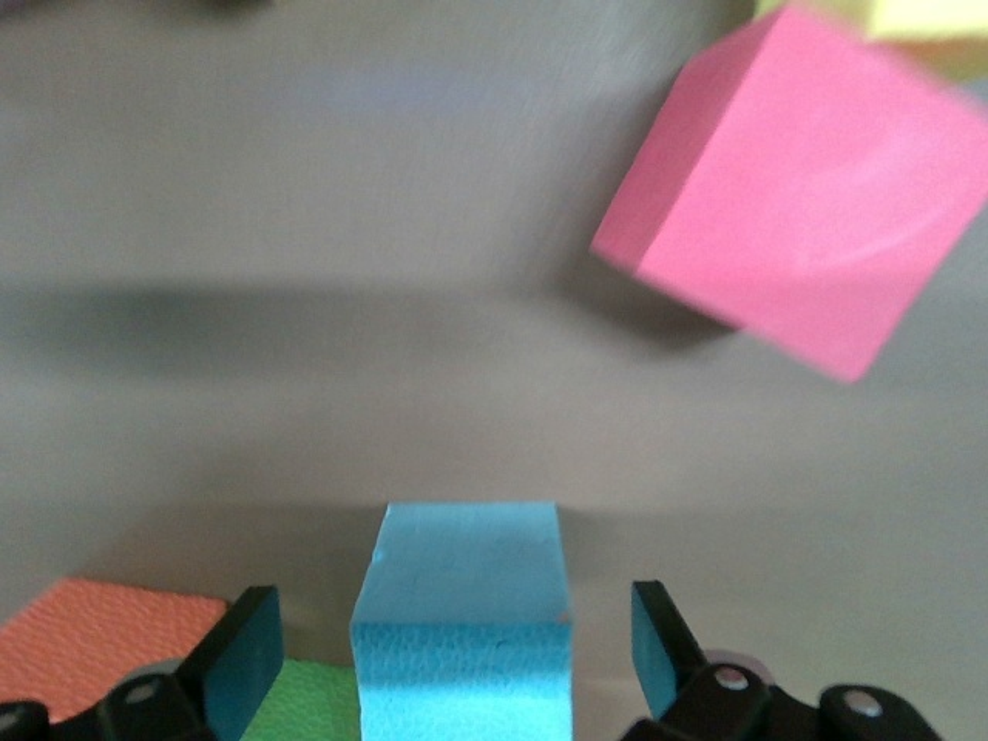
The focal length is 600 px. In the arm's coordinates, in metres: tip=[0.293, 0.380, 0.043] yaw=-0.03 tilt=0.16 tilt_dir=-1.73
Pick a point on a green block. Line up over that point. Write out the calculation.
Green block: at (311, 703)
Spot straight below the gripper: (457, 590)
Error right in the image ≈ -0.053 m
Error up in the image ≈ -0.060 m
Image right, in the arm's axes = (cos(yaw), sin(yaw)) = (cos(-0.03), sin(-0.03)) = (1.000, -0.030)
Image up, in the arm's axes = (-sin(yaw), cos(yaw)) = (0.030, 1.000)
Move = error right × image right + error up × image up = -0.053 × (1.000, -0.030) + (-0.060) × (0.030, 1.000) = (-0.055, -0.058) m
Target = tip + move = (0.293, 0.380) + (-0.055, -0.058) = (0.238, 0.322) m
Distance to move = √((-0.055)² + (-0.058)²) = 0.080 m
Already lined up (within 0.02 m)? 0.080 ≥ 0.02, so no
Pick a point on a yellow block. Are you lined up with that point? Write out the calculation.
Yellow block: at (945, 31)
Spot straight below the gripper: (457, 590)
Error right in the image ≈ 0.101 m
Error up in the image ≈ 0.134 m
Image right, in the arm's axes = (cos(yaw), sin(yaw)) = (cos(-0.03), sin(-0.03)) = (1.000, -0.030)
Image up, in the arm's axes = (-sin(yaw), cos(yaw)) = (0.030, 1.000)
Move = error right × image right + error up × image up = 0.101 × (1.000, -0.030) + 0.134 × (0.030, 1.000) = (0.105, 0.131) m
Target = tip + move = (0.293, 0.380) + (0.105, 0.131) = (0.398, 0.511) m
Distance to move = √(0.105² + 0.131²) = 0.168 m
Lined up (within 0.02 m)? 0.168 ≥ 0.02, so no
